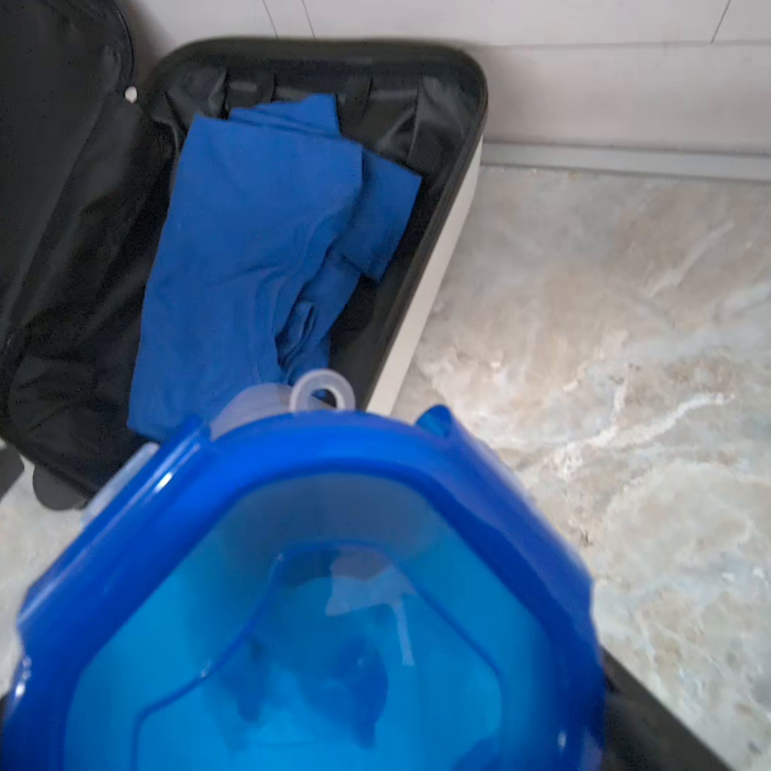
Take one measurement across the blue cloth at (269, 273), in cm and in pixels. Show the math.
Real size ≈ 17.1 cm
Opposite edges: (159, 245), (351, 294)
Apparent size = √((351 - 159)² + (294 - 245)²) = 198 px
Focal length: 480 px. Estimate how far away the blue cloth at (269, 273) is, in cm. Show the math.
Distance from the camera = focal length · real size / apparent size = 480 · 17.1 / 198 = 41.5 cm
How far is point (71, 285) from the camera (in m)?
0.450
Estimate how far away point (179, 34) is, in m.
0.477
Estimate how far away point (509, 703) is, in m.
0.074
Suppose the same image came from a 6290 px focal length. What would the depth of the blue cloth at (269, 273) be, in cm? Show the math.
Distance from the camera = focal length · real size / apparent size = 6290 · 17.1 / 198 = 543.2 cm
